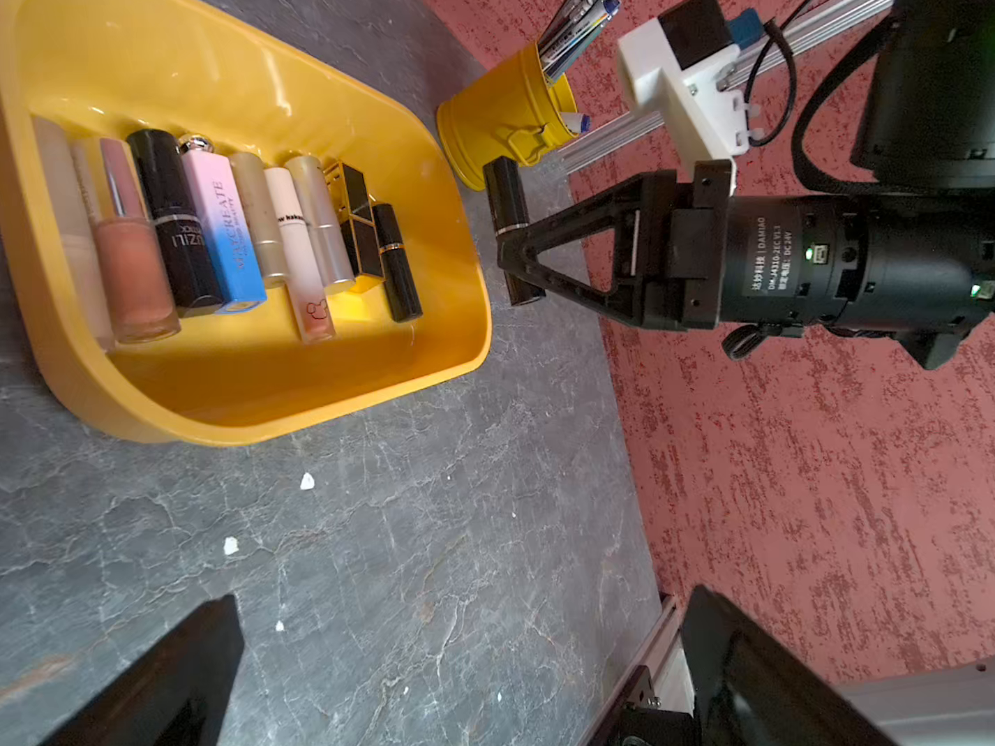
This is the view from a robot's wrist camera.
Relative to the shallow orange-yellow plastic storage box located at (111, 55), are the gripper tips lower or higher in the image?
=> lower
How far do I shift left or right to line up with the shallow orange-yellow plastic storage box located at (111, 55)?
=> 5.5 inches left
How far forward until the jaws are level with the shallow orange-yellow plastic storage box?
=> 6.1 inches
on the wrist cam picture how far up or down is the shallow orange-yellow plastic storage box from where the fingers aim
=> 4.0 inches up
